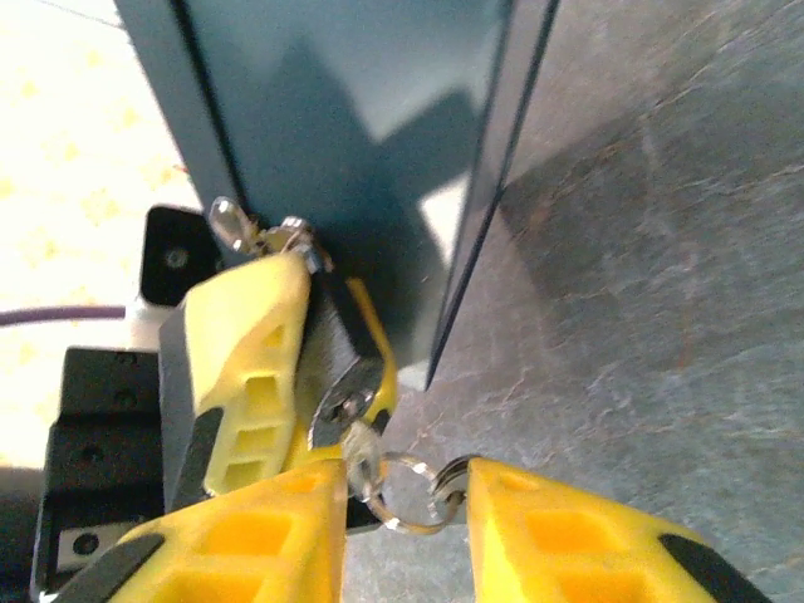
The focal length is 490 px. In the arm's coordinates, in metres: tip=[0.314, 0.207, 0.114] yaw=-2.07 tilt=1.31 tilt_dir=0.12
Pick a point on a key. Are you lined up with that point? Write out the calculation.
Key: at (362, 459)
Spot straight below the gripper: (741, 495)
Error right in the picture: about -0.010 m
Error up in the picture: about 0.005 m
Picture right, in the arm's axes = (cos(yaw), sin(yaw)) = (cos(-2.07), sin(-2.07)) = (-0.479, -0.878)
Picture up, in the arm's axes = (-sin(yaw), cos(yaw)) = (0.878, -0.479)
Move = error right * picture right + error up * picture up = -0.010 * (-0.479, -0.878) + 0.005 * (0.878, -0.479) = (0.009, 0.006) m
Goal = tip + move = (0.314, 0.207) + (0.009, 0.006) = (0.323, 0.213) m
Distance to move = sqrt(0.009^2 + 0.006^2) = 0.011 m
Lined up (within 0.02 m)? 0.011 < 0.02, so yes
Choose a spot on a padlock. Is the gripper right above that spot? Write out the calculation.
Padlock: at (342, 358)
Spot straight below the gripper: (741, 495)
Error right in the picture: about -0.004 m
Error up in the picture: about 0.024 m
Picture right, in the arm's axes = (cos(yaw), sin(yaw)) = (cos(-2.07), sin(-2.07)) = (-0.479, -0.878)
Picture up, in the arm's axes = (-sin(yaw), cos(yaw)) = (0.878, -0.479)
Move = error right * picture right + error up * picture up = -0.004 * (-0.479, -0.878) + 0.024 * (0.878, -0.479) = (0.023, -0.008) m
Goal = tip + move = (0.314, 0.207) + (0.023, -0.008) = (0.337, 0.199) m
Distance to move = sqrt(0.023^2 + (-0.008)^2) = 0.024 m
Lined up (within 0.02 m)? 0.024 >= 0.02, so no
